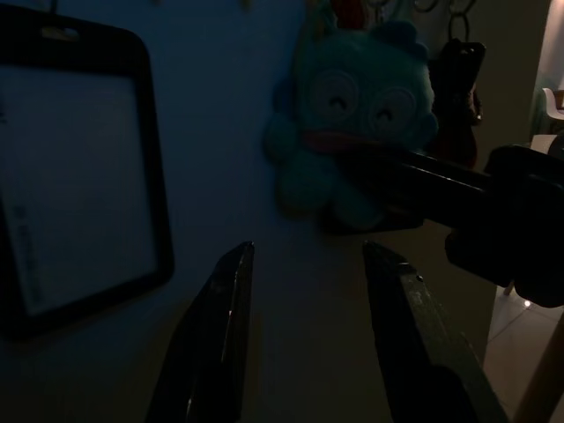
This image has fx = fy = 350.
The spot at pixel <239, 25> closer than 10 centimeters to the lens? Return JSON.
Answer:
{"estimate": false}
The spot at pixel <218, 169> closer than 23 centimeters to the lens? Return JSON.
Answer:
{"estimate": true}
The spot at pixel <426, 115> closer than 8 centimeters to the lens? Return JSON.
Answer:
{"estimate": false}
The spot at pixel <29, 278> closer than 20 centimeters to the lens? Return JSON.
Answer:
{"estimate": true}
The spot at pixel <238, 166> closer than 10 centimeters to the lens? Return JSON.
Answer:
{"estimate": false}
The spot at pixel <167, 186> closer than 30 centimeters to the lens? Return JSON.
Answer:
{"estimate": true}
